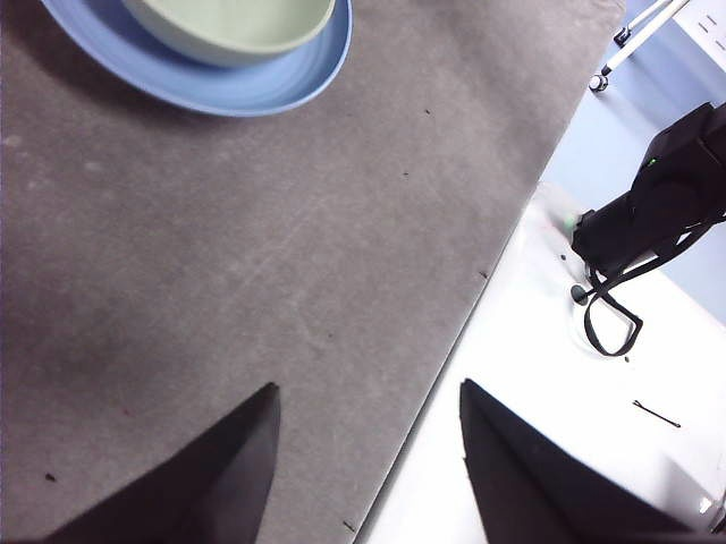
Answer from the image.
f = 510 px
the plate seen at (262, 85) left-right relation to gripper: left
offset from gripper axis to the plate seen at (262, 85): left 3.3 inches / up 2.6 inches
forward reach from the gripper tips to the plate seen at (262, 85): 12.4 inches
